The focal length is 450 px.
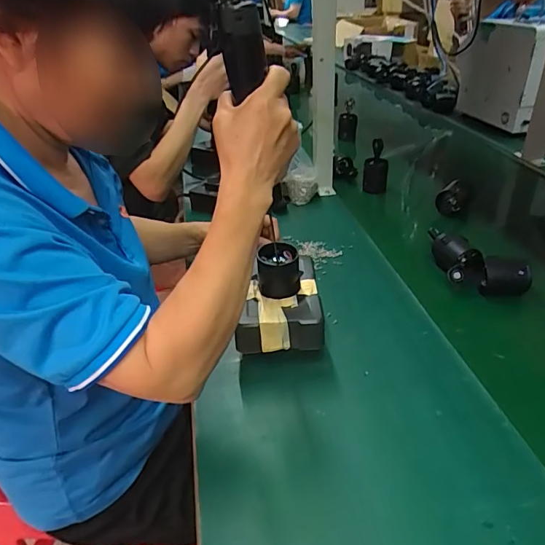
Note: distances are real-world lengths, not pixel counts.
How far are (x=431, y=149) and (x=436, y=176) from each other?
22.7 cm

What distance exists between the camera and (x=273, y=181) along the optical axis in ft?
1.49

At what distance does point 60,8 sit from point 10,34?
6.8 centimetres

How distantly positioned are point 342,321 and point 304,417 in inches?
7.52

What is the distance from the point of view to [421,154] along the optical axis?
6.548ft

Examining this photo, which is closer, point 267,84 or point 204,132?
point 267,84

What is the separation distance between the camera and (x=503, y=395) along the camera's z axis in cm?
59.1

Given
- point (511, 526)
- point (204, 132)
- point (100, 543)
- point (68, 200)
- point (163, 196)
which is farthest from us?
point (204, 132)

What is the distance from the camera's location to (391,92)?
2.27 m

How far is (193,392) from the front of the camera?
1.537ft

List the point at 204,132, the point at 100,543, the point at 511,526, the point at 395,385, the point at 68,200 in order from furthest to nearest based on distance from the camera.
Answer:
the point at 204,132
the point at 100,543
the point at 395,385
the point at 68,200
the point at 511,526

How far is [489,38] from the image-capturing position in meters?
1.38

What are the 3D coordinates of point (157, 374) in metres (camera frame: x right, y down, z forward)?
(-0.111, 0.097, 0.436)

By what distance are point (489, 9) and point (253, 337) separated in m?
2.23

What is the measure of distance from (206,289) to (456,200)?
702 millimetres

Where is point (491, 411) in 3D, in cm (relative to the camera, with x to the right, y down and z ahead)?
(25.2, 16.0, 51.7)

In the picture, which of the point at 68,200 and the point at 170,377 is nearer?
the point at 170,377

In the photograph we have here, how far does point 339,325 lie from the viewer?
666 millimetres

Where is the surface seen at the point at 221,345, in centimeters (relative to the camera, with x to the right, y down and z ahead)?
(-5.1, 7.3, 45.5)

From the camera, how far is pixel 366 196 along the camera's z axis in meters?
1.09

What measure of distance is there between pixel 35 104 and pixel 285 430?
0.45 metres

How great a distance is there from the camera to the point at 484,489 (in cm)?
43.9
